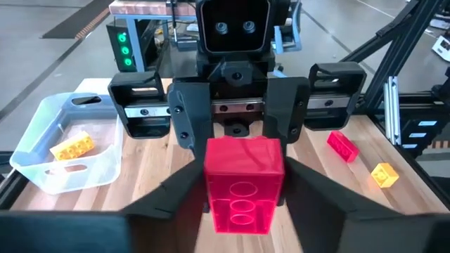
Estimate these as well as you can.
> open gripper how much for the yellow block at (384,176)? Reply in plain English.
The span of the yellow block at (384,176) from edge to edge is 0.037 meters.
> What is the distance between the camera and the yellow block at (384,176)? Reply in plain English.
The camera sees the yellow block at (384,176) at a depth of 0.405 meters.
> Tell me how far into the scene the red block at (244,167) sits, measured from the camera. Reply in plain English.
The distance between the camera and the red block at (244,167) comes out to 0.093 meters.
